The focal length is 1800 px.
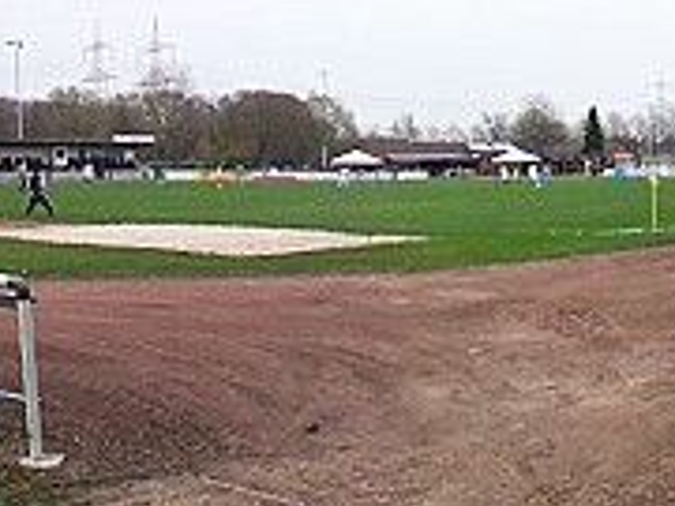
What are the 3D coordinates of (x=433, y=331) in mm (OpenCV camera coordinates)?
(925, 776, 17937)

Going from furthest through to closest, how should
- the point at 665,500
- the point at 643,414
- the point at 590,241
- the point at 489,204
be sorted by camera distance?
the point at 489,204 > the point at 590,241 > the point at 643,414 > the point at 665,500

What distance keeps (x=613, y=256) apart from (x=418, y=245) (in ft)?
14.1

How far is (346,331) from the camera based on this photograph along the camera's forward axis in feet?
58.3

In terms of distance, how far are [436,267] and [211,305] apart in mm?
7732

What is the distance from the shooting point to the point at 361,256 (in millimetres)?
30978

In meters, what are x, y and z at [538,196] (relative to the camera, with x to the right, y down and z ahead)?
(8.15, -2.30, 75.71)

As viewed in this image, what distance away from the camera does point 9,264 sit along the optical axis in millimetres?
28885

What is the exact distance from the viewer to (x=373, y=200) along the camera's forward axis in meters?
71.9

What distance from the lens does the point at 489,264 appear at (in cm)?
2854

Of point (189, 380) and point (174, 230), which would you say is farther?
point (174, 230)

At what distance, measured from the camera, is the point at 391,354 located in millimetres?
15972

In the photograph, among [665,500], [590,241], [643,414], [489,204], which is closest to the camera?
[665,500]

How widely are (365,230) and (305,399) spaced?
29.2 meters

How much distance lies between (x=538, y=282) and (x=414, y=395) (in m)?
11.4

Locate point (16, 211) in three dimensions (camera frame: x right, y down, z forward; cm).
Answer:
(-1035, -135, 5766)

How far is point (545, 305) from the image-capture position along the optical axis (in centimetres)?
2108

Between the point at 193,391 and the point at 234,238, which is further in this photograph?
the point at 234,238

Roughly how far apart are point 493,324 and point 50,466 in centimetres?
888

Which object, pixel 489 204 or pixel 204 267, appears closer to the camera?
pixel 204 267

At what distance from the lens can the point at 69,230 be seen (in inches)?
1669

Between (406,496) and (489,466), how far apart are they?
95cm

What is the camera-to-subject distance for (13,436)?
11184 millimetres
